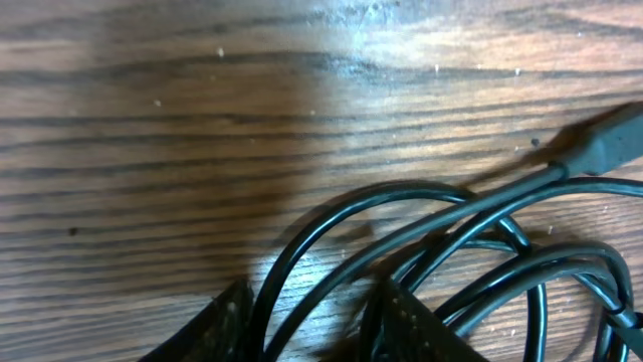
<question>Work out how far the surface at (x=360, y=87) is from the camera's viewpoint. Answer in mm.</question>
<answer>Somewhere near 84 millimeters.</answer>
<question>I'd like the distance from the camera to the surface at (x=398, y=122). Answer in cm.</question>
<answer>That's 8.9 centimeters.</answer>
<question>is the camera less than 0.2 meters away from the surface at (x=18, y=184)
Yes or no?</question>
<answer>yes</answer>
